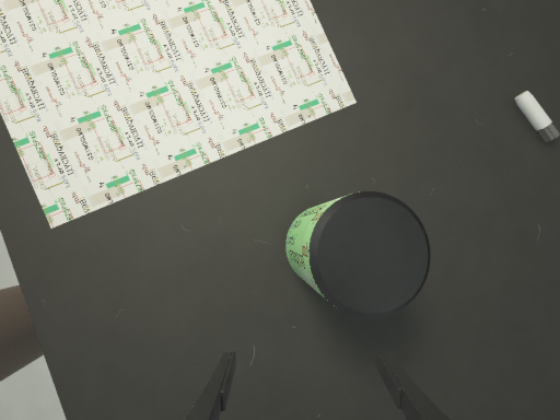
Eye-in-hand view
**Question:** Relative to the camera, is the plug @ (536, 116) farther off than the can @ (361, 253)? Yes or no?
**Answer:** Yes.

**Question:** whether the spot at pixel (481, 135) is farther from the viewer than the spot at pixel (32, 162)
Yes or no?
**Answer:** Yes.

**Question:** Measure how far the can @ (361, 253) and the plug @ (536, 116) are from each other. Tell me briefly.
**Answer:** Approximately 276 mm.

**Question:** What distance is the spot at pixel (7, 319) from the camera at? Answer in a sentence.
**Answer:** Its depth is about 285 mm.

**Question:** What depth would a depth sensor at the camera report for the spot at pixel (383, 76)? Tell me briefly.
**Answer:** Looks like 299 mm.

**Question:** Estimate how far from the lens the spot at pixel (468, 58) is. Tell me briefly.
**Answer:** About 311 mm.

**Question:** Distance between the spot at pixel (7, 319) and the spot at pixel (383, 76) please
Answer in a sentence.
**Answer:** They're about 432 mm apart.

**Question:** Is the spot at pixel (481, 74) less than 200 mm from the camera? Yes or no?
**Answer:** No.

